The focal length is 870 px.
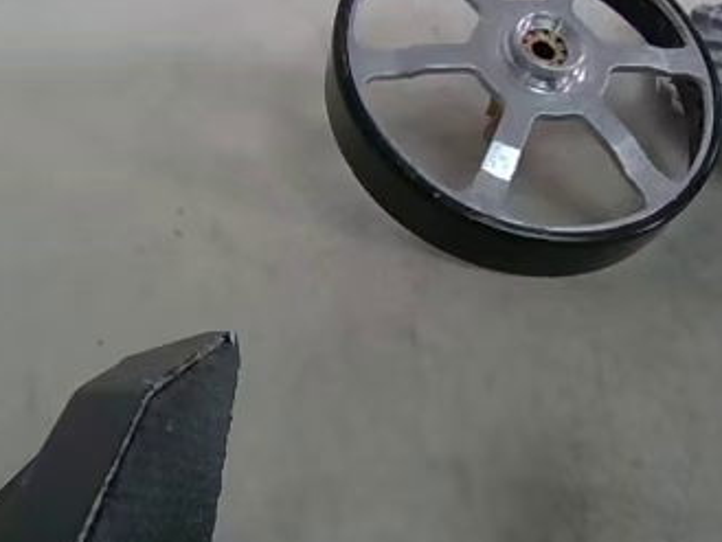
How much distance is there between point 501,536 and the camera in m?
0.12

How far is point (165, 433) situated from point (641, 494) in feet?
0.26

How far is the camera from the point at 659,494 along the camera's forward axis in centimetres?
12.6

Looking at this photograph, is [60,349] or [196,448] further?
[60,349]

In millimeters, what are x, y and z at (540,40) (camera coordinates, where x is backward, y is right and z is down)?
(-157, 33, -42)

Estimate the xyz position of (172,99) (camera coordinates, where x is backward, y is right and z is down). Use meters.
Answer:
(-0.179, -0.038, -0.035)

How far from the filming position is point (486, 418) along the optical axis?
0.13 m

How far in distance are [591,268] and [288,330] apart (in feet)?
0.18

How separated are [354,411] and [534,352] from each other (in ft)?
0.11

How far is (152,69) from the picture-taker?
0.18 metres

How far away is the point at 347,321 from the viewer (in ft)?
0.48

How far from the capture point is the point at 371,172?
0.485 ft

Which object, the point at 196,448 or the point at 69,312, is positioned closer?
the point at 196,448

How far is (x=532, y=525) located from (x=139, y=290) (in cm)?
7.3

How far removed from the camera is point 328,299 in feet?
0.49

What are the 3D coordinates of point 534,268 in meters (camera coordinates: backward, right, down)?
(-0.149, 0.030, 0.000)

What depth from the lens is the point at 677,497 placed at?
0.413 feet

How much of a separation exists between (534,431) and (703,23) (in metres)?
0.13

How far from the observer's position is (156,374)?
0.263 feet

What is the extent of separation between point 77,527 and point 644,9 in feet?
0.50
